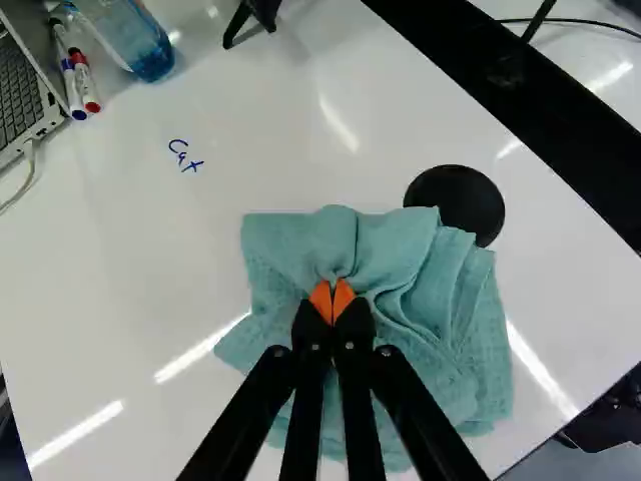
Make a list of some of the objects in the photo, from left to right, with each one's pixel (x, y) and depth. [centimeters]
1. blue marker: [76, 108], 29.9 cm
2. red marker: [85, 82], 30.9 cm
3. blue plastic bottle: [127, 27], 25.1 cm
4. black round disc: [468, 200], 21.9 cm

